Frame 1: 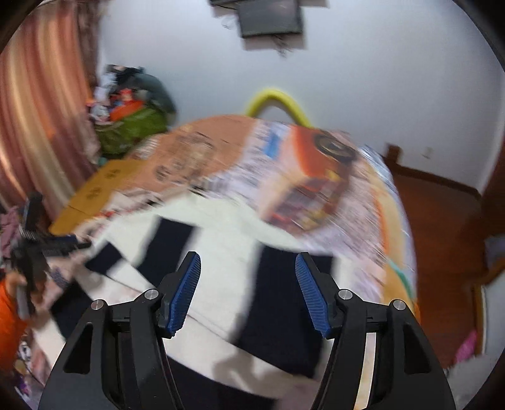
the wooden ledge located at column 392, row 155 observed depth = 0.614 m.
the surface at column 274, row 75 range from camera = 1.076 m.
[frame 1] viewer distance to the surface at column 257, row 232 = 0.293 m.
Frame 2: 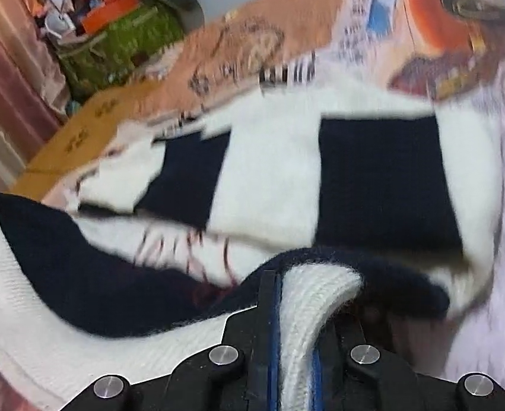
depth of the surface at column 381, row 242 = 0.218 m.
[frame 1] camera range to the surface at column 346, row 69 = 0.872 m.
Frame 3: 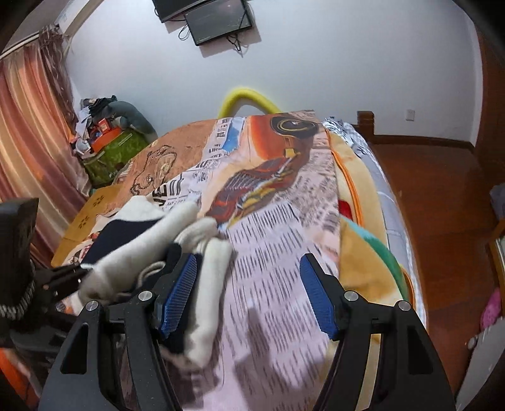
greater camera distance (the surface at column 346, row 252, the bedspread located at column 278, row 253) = The bedspread located at column 278, row 253.
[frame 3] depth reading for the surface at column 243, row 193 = 0.308 m.
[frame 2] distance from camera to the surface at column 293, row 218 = 0.270 m.
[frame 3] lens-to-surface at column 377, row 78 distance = 0.851 m.
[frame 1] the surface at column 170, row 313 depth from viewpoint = 0.066 m.
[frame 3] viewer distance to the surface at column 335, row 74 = 0.941 m.
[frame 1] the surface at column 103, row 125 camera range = 1.233 m.
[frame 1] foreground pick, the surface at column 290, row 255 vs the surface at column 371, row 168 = The surface at column 290, row 255.
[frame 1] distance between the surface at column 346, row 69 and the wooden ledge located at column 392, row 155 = 0.720 m.
